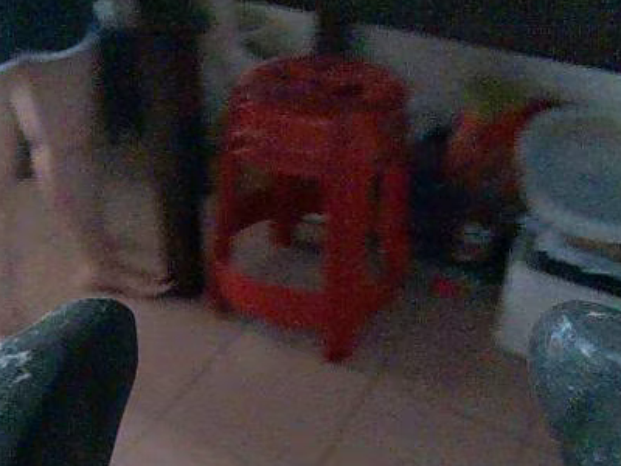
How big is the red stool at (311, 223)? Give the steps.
Actual size ~ 44.4 cm
Edge pixels: (303, 327), (326, 58)
Size in pixels = sqrt((326 - 303)**2 + (327 - 58)**2) = 270 px
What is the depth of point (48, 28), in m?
0.85
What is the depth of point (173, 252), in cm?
117.1
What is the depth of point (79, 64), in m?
0.92
